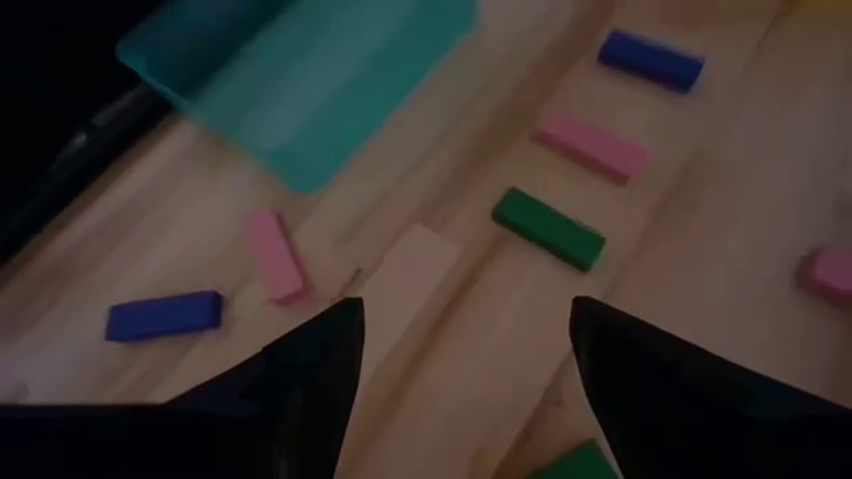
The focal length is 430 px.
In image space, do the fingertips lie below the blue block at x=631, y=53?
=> Yep.
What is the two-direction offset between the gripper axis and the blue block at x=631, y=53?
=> The sideways and vertical offset from the gripper's axis to the blue block at x=631, y=53 is 14.8 cm to the right and 8.1 cm up.
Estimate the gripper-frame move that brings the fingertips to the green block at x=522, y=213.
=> Go 5.2 cm to the right, 2.4 cm down and 18.4 cm forward.
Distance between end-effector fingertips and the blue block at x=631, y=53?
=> Something like 32.0 cm.
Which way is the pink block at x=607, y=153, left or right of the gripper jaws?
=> That's right.
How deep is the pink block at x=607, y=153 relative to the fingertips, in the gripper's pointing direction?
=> The pink block at x=607, y=153: 21.9 cm.
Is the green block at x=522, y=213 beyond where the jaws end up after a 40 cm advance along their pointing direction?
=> Nope
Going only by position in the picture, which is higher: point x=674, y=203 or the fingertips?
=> In the picture, point x=674, y=203 appears higher than the fingertips.
